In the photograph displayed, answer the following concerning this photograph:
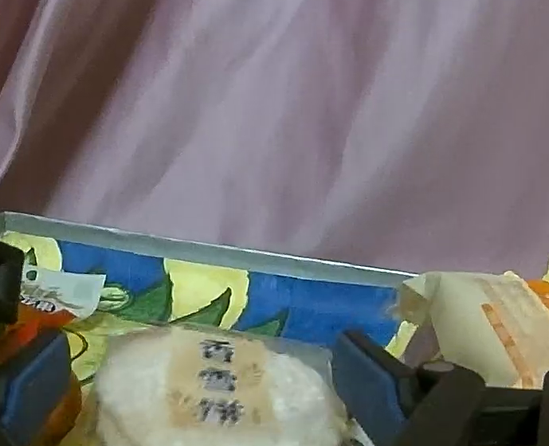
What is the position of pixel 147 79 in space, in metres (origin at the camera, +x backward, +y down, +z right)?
(-0.422, -0.107, -0.093)

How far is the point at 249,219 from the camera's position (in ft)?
1.38

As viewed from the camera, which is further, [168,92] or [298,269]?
[168,92]

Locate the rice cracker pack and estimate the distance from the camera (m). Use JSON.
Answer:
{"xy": [216, 412], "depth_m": 0.150}

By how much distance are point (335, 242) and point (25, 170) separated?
0.23 meters

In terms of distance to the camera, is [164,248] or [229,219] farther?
[229,219]

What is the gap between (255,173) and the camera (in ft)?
1.37

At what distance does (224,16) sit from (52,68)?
133mm

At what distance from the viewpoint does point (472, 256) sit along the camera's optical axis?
42.2cm

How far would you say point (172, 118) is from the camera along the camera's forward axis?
0.42 m

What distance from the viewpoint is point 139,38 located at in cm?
42.1

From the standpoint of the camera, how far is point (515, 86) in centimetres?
37.9

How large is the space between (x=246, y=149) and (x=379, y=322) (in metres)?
0.16

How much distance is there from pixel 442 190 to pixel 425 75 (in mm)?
82

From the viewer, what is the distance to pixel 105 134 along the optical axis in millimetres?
426

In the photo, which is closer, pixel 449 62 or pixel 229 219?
pixel 449 62

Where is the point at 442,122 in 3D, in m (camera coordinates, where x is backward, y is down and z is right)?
(-0.387, -0.067, 0.115)

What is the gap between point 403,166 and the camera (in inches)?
15.65
